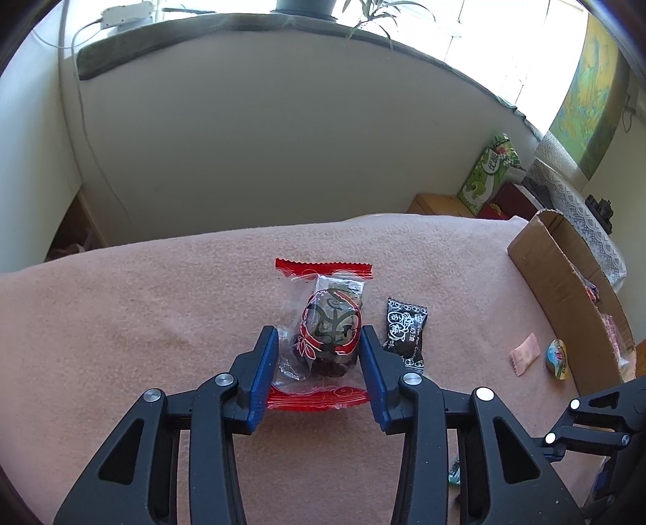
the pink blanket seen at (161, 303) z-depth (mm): 125
